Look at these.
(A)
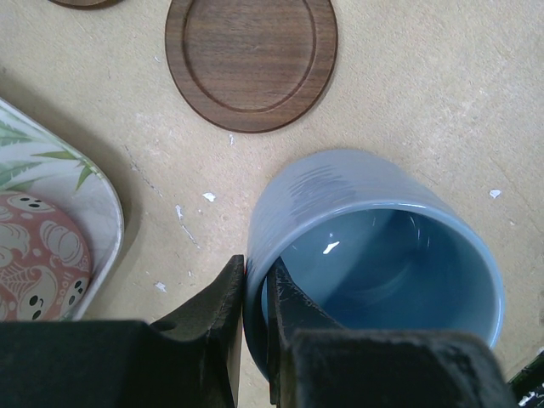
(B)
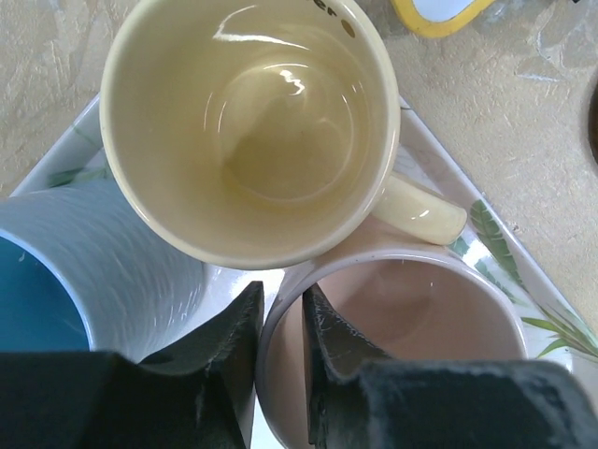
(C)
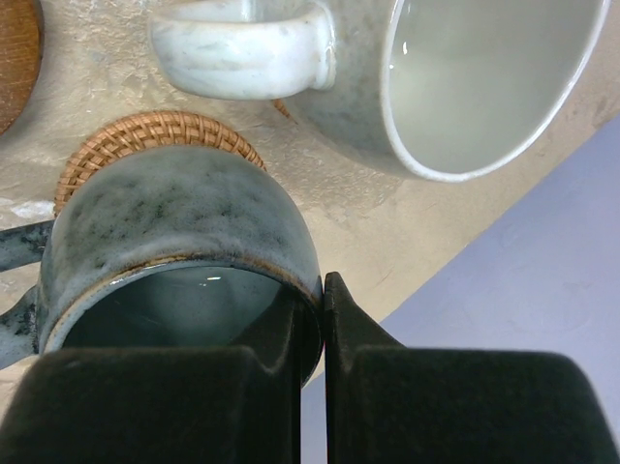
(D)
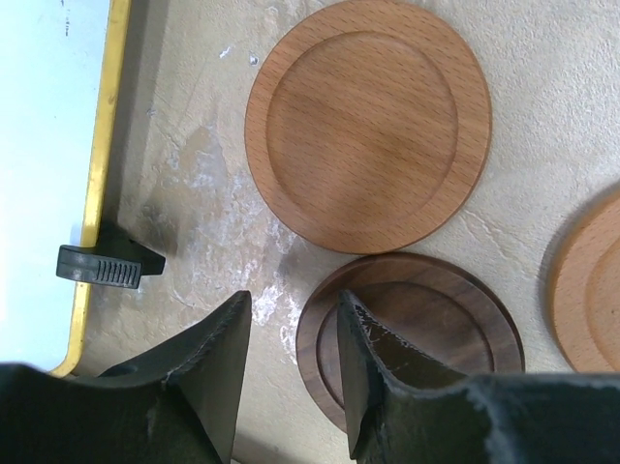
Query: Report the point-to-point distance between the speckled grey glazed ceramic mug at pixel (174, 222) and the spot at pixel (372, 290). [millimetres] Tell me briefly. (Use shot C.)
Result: Around 218 mm, point to point.
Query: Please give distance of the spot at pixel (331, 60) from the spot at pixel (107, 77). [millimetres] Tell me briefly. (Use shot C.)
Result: It's about 101 mm.
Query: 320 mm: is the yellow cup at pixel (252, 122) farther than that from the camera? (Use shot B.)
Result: No
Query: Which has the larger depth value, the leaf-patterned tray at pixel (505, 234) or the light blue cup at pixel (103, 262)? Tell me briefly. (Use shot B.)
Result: It's the leaf-patterned tray.
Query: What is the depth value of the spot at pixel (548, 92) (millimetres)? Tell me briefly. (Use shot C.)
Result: The spot at pixel (548, 92) sits about 121 mm away.
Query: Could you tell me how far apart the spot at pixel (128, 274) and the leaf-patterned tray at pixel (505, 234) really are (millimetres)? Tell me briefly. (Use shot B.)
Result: Just about 171 mm.
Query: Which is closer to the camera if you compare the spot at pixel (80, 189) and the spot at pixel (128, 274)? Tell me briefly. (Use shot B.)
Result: Looks like the spot at pixel (128, 274).
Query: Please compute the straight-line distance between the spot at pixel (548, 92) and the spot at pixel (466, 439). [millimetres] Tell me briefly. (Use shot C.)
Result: I'd say 127 mm.
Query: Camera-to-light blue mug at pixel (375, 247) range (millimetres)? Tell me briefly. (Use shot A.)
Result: It's roughly 194 mm from the lens.
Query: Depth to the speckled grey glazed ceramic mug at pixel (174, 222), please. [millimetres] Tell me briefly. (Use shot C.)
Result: Estimated at 95 mm.
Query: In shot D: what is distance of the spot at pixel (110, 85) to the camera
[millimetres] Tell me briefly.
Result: About 139 mm from the camera.
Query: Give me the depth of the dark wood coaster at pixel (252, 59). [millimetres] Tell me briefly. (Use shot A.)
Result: Depth: 171 mm.
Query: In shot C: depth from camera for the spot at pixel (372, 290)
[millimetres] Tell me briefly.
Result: Its depth is about 293 mm.
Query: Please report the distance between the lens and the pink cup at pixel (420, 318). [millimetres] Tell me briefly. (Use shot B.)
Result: Roughly 182 mm from the viewpoint.
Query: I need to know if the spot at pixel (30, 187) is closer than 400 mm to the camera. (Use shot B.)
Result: Yes
